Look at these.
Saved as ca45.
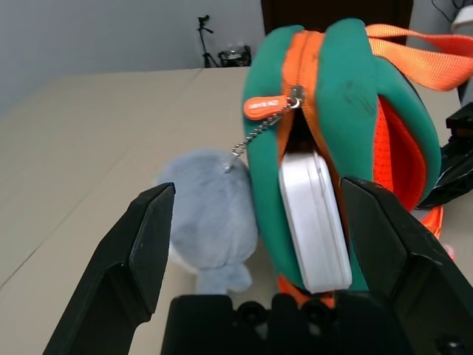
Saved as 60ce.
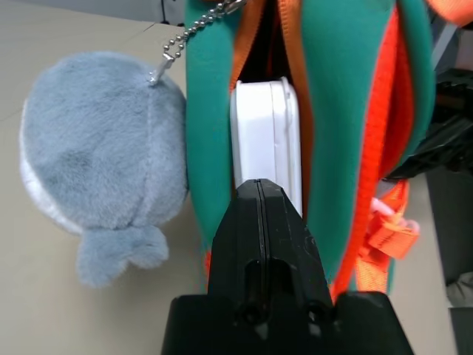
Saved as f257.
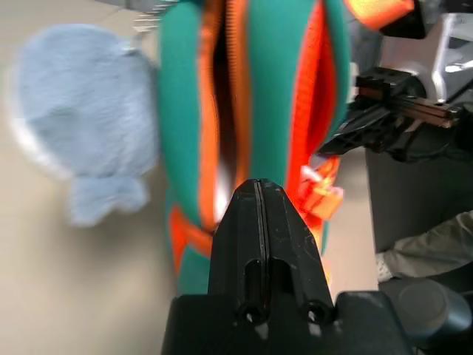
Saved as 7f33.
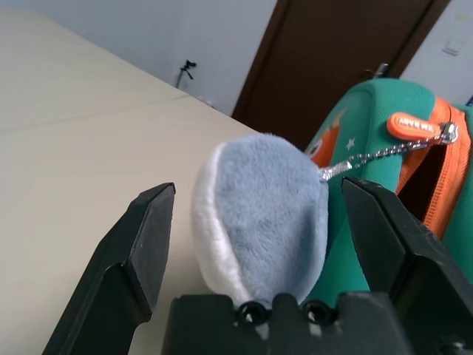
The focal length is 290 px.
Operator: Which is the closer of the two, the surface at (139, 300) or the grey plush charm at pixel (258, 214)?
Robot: the surface at (139, 300)
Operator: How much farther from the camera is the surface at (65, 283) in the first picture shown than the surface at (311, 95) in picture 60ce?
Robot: 23.7 cm
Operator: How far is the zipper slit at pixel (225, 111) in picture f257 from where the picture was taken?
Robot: 17.2 cm
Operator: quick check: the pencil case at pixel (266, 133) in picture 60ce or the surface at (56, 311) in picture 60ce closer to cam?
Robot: the pencil case at pixel (266, 133) in picture 60ce
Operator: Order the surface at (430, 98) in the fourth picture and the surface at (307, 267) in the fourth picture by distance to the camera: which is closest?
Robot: the surface at (307, 267) in the fourth picture
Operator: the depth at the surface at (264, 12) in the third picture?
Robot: 13.4 cm
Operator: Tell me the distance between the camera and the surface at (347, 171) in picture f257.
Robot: 40.6 cm
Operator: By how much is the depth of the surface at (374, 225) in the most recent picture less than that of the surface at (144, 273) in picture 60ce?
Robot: 16.0 cm
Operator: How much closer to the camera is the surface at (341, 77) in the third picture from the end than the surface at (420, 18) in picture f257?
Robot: 10.6 cm
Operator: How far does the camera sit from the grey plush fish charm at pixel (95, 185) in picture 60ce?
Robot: 12.0 cm
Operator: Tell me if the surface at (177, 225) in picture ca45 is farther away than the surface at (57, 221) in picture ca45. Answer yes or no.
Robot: no
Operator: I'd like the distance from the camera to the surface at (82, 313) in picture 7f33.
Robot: 6.4 cm
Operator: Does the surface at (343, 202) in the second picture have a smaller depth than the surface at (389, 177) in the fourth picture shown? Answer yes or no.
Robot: yes
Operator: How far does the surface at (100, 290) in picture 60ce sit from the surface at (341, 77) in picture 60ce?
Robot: 23.9 cm
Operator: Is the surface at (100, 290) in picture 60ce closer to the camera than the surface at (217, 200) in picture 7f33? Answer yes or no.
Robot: no
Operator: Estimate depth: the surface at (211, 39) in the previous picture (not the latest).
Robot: 15.4 cm
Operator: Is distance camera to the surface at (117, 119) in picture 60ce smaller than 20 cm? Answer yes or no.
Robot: yes
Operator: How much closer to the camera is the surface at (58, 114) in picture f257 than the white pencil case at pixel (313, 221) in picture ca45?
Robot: 2.9 cm
